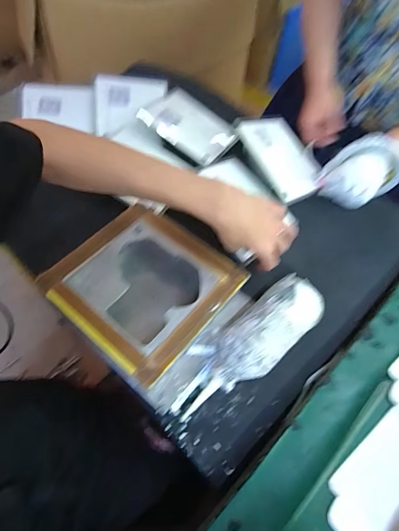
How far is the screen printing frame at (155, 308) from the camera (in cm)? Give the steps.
Edges: (87, 339), (193, 235)
Physical size ≈ 20.4 cm
Apparent size = sqrt((193 - 87)^2 + (339 - 235)^2) = 148 px
Focal length ≈ 330 px
Depth = focal length * physical size / apparent size = 330 * 20.4 / 148 = 45.5 cm
